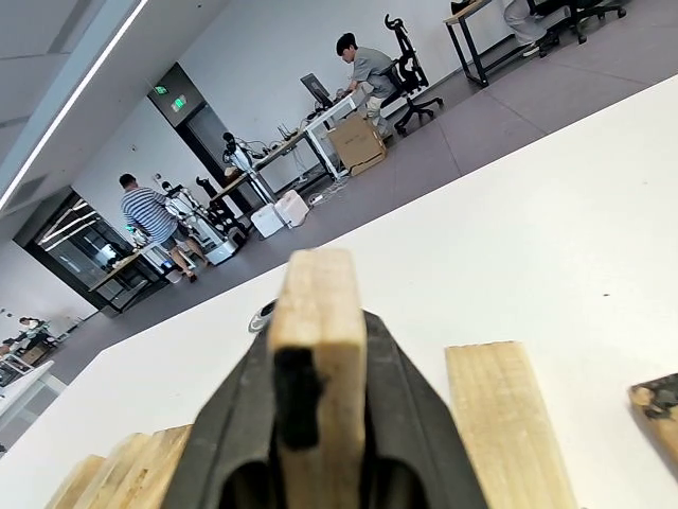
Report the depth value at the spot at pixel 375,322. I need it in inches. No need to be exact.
Roughly 3 in
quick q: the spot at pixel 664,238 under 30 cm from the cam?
Yes
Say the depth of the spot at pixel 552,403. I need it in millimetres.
Roughly 155 mm
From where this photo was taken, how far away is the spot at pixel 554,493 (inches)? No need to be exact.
Roughly 5 in
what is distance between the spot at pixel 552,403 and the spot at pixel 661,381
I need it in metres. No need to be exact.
Roughly 0.04 m
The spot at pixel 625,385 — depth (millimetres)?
Roughly 145 mm
